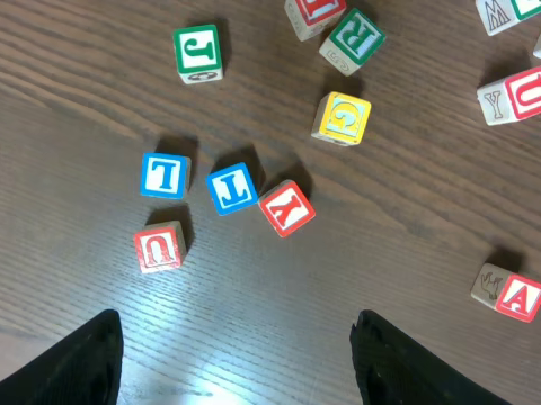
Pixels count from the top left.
Measured from the fingertips, the block near column 198, row 54 is 20.5 centimetres away.
Pointing the fingers straight at the yellow cube near column 343, row 110 calls for a shift of 7.4 centimetres right and 1.9 centimetres up.
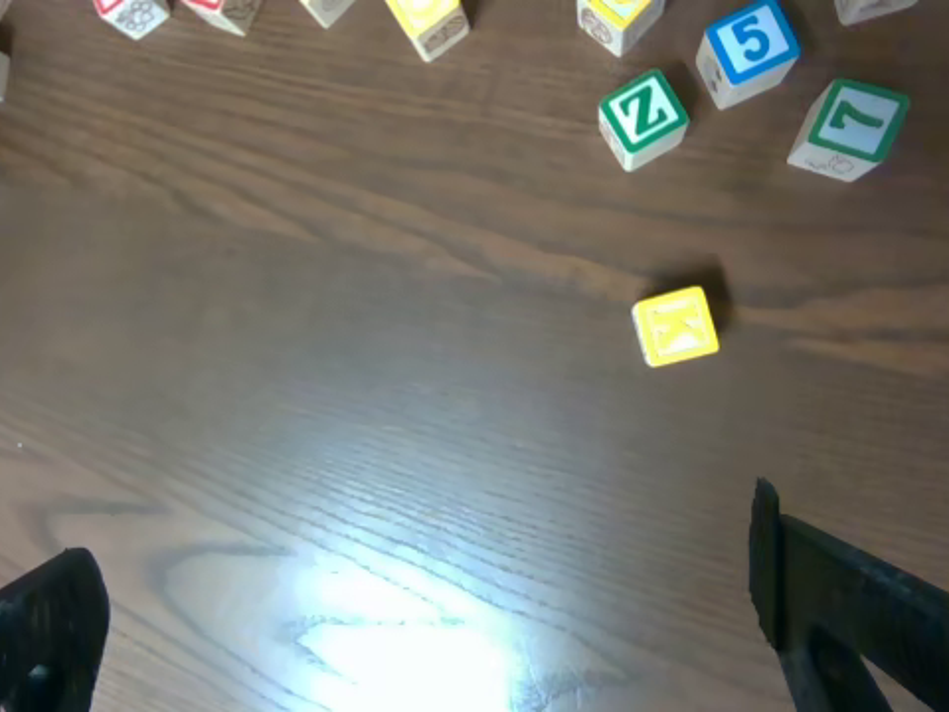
Measured from the fingertips, the cube near column 643, row 119 is 26.2 centimetres away.
Pointing the fingers straight at the block near column 845, row 139 calls for a shift of 18.0 centimetres right and 4.2 centimetres up.
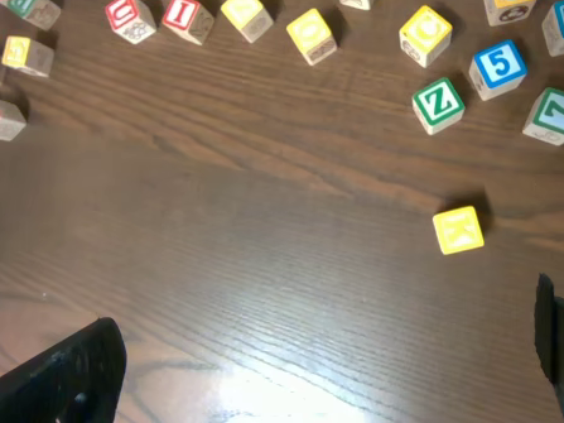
Measured from the fingertips, the yellow cube near column 456, row 222 is 23.2 centimetres away.
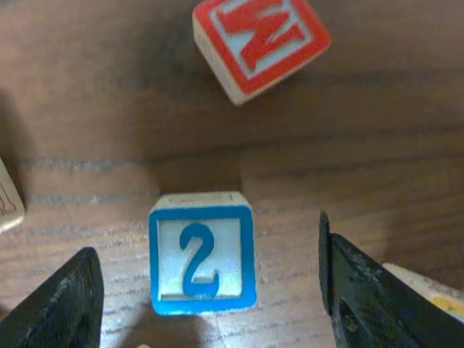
Measured from the fingertips, the block near column 260, row 32 is 7.0 centimetres away.
